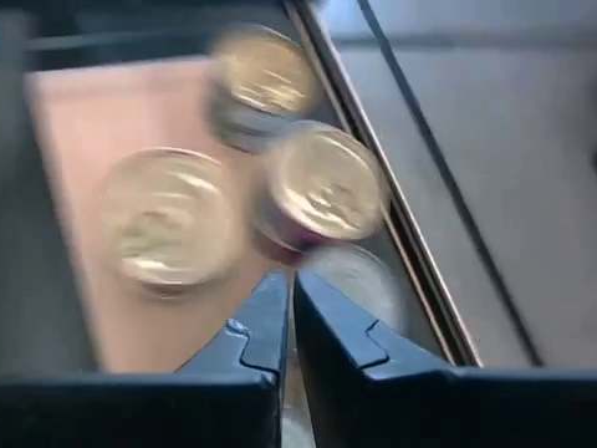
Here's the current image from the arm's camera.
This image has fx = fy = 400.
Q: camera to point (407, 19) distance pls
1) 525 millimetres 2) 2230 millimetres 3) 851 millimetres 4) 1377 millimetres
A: 2
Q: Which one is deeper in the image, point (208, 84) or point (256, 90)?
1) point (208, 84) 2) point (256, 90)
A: 1
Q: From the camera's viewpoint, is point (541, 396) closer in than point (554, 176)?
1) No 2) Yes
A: 2
